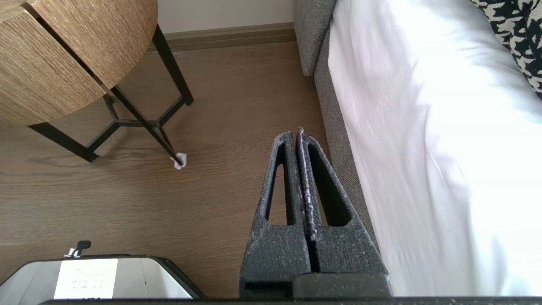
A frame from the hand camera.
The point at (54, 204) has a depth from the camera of 86 centimetres.
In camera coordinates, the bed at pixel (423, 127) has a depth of 32 centimetres.
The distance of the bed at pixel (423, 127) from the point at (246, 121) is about 69 centimetres.
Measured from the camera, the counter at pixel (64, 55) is 36 centimetres away.
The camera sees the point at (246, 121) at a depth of 95 centimetres.
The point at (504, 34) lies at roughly 28 centimetres from the camera.
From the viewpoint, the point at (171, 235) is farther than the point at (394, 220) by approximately 41 centimetres.
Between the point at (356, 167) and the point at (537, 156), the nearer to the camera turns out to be the point at (537, 156).
